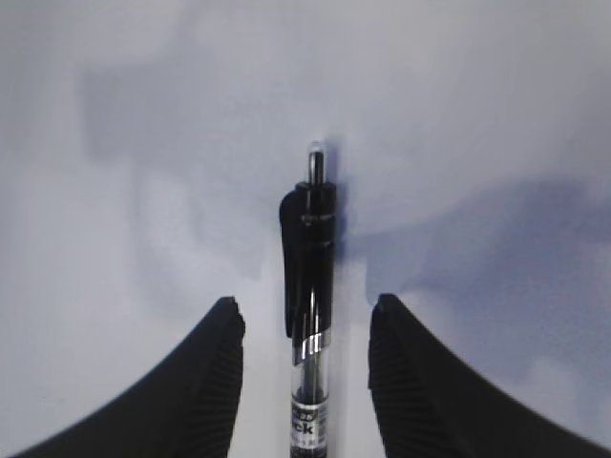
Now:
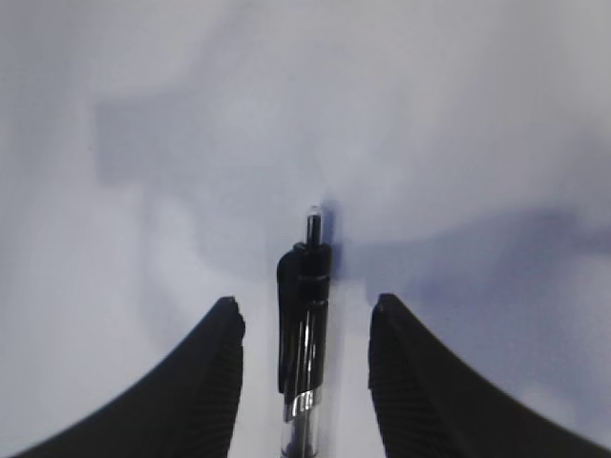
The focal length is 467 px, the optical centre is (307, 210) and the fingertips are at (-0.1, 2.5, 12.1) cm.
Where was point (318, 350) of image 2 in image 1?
[326, 293]
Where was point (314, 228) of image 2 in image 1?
[317, 166]
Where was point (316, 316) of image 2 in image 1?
[322, 259]
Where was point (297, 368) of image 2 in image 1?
[304, 312]
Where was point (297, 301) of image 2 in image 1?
[301, 244]
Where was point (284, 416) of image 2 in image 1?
[293, 360]
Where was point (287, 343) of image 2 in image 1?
[293, 286]
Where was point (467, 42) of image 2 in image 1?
out of view
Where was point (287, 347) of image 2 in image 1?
[294, 291]
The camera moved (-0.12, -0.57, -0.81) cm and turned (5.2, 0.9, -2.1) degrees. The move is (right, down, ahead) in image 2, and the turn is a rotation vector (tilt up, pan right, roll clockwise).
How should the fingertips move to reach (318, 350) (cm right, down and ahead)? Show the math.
Match in image 1: (326, 293)
Lens distortion: small
With the camera's turn undone = (326, 293) rotated by (-5.2, -0.9, 2.1) degrees = (315, 338)
Disparity in y = 338 - 350 = -12 px
Pixels from centre = 338 - 210 = 128 px
Depth = (focal length * move down - pixels from centre * move ahead) / disparity = (467 * (-0.57) - 128 * (-0.81)) / (-12) = (-266.19 - (-103.68)) / (-12) = -162.51 / (-12) = 13.5 cm
Right of the camera = (x - centre x) * depth / focal length = (318 - 307) * 13.5 / 467 = 0.3 cm
Down from the camera = (y - centre y) * depth / focal length = (350 - 210) * 13.5 / 467 = 4.0 cm
From the fingertips = (right, down, depth) - fingertips = (0.3, 4.0, 13.5) - (-0.1, 2.5, 12.1) = (0.4, 1.5, 1.4) cm
Is that point where the fingertips would close? no
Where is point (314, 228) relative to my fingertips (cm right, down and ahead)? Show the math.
Match in image 1: (317, 166)
Lens distortion: small
With the camera's turn undone = (317, 166) rotated by (-5.2, -0.9, 2.1) degrees = (310, 209)
Disparity in y = 209 - 228 = -19 px
Pixels from centre = 209 - 210 = -1 px
Depth = (focal length * move down - pixels from centre * move ahead) / disparity = (467 * (-0.57) - (-1) * (-0.81)) / (-19) = (-266.19 - 0.81) / (-19) = -267 / (-19) = 14.1 cm
Right of the camera = (x - centre x) * depth / focal length = (314 - 307) * 14.1 / 467 = 0.2 cm
Down from the camera = (y - centre y) * depth / focal length = (228 - 210) * 14.1 / 467 = 0.5 cm
From the fingertips = (right, down, depth) - fingertips = (0.2, 0.5, 14.1) - (-0.1, 2.5, 12.1) = (0.3, -2.0, 2.0) cm
Is that point where the fingertips would close? no
